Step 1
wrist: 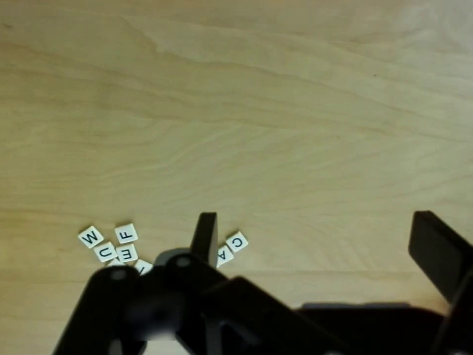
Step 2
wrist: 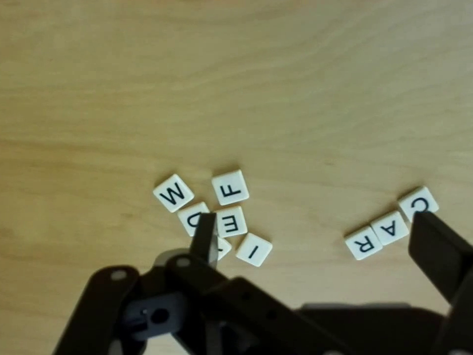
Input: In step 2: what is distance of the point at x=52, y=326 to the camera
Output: 271 mm.
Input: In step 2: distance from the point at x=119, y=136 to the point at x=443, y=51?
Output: 185 mm.
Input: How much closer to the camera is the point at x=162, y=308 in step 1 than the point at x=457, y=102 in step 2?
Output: 85 mm.
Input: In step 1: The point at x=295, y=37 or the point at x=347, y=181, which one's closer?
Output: The point at x=295, y=37.
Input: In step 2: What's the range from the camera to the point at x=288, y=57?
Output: 194 mm.
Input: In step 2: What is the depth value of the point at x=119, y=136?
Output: 214 mm.
